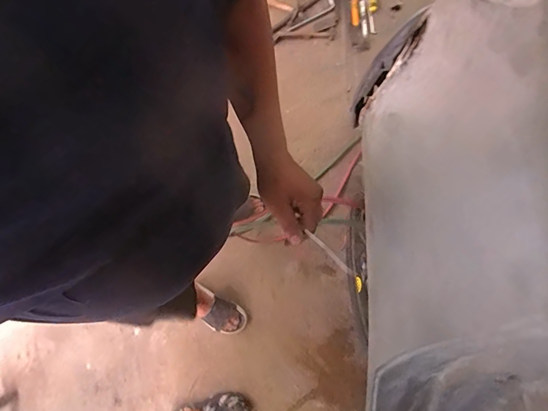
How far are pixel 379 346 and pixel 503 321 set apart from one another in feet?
0.825

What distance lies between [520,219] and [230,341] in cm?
119.0

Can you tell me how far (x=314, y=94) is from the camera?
1.609m

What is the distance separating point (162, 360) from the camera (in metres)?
1.388

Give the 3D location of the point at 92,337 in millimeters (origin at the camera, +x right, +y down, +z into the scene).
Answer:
(-667, 487, 1416)

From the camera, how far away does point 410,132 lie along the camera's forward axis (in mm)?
613

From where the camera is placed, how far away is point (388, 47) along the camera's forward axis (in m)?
1.142

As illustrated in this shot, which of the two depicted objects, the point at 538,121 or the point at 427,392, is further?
the point at 427,392

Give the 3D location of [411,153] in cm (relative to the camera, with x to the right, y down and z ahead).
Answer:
(23.7, -8.9, 61.0)

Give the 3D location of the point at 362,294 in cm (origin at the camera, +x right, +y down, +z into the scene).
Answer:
(29.6, 29.6, 120.8)

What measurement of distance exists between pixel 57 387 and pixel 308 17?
1.751 metres

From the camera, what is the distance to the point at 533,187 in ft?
1.236

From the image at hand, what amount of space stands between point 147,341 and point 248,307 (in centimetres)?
39.1

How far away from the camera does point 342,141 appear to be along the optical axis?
1524mm

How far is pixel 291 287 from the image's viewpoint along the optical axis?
142.3 centimetres

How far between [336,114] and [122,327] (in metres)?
1.203

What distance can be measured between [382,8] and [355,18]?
0.144m

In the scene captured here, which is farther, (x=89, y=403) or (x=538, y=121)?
(x=89, y=403)

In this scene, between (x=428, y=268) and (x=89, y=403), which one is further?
(x=89, y=403)

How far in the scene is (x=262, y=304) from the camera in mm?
1421

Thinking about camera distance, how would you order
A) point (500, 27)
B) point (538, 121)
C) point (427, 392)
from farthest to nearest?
point (427, 392) > point (500, 27) > point (538, 121)

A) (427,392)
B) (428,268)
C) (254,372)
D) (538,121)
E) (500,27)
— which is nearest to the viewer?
(538,121)

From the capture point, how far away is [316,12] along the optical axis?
158.7 centimetres
